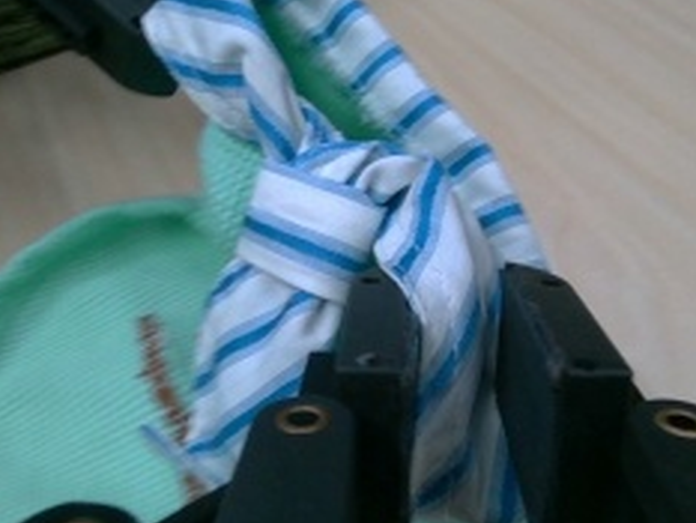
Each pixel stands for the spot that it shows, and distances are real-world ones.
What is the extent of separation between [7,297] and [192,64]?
11.6 centimetres

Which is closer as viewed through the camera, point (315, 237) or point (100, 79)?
point (315, 237)

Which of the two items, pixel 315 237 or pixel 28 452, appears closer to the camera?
pixel 315 237

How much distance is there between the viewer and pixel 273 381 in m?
0.096

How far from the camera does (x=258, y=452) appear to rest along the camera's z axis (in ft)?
0.208

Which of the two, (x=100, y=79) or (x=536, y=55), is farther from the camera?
(x=100, y=79)

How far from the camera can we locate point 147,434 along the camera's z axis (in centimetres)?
17.0

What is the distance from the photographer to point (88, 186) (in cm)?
24.4

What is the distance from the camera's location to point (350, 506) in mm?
57

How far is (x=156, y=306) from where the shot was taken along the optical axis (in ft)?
0.650

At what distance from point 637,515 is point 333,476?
0.109ft

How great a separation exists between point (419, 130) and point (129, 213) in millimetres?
128

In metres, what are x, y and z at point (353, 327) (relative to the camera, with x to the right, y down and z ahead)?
(0.001, 0.008, 0.080)

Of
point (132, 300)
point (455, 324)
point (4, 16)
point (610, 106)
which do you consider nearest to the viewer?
point (455, 324)

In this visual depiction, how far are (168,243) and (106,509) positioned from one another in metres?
0.158

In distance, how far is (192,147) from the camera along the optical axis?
0.823 ft

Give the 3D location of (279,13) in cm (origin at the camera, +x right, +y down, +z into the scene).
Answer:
(-1.4, -5.2, 13.9)

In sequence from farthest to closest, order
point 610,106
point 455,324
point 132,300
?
1. point 610,106
2. point 132,300
3. point 455,324

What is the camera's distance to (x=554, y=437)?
0.236 feet

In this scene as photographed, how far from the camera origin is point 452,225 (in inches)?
3.68

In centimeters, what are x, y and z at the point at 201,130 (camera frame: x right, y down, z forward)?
(-5.6, -5.1, 25.7)

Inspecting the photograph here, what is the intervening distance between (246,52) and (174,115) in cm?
16.8
